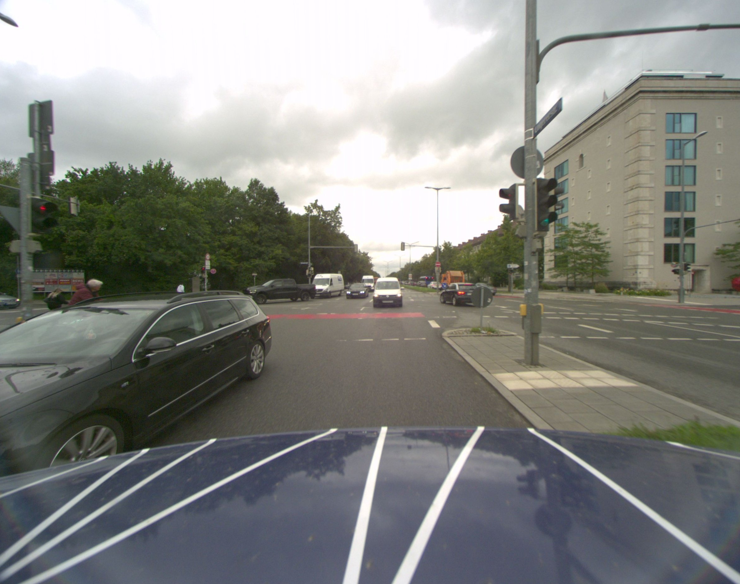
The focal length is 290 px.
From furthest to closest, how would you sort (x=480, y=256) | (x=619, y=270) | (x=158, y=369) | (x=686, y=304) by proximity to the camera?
1. (x=480, y=256)
2. (x=619, y=270)
3. (x=686, y=304)
4. (x=158, y=369)

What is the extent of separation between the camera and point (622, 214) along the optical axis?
3140cm

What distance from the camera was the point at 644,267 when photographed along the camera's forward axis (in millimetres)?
29314

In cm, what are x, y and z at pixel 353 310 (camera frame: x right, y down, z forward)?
(-88, 107, 1650)

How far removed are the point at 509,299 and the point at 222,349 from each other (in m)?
26.9

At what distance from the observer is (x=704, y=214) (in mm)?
28849

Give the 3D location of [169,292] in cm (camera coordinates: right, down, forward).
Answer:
(-2135, 1, 3177)

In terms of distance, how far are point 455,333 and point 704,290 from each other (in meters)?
39.4

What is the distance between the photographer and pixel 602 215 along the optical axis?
1358 inches

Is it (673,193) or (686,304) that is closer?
(686,304)

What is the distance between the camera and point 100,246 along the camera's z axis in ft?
86.3

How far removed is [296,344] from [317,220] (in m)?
36.1

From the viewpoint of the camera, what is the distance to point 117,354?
12.3ft

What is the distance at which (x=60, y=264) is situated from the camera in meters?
31.6

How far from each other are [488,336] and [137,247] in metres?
33.2

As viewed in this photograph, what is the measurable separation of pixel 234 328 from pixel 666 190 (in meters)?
43.6

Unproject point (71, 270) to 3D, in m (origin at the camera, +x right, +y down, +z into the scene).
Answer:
(-29.31, -2.11, 29.77)

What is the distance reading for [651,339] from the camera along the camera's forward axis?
8057 mm

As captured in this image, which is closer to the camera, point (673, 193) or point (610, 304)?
point (610, 304)

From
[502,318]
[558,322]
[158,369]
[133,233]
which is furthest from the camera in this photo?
[133,233]

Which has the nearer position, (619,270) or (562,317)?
(562,317)

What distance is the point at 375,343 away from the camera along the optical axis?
7.80m

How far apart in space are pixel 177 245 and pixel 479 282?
6796 centimetres
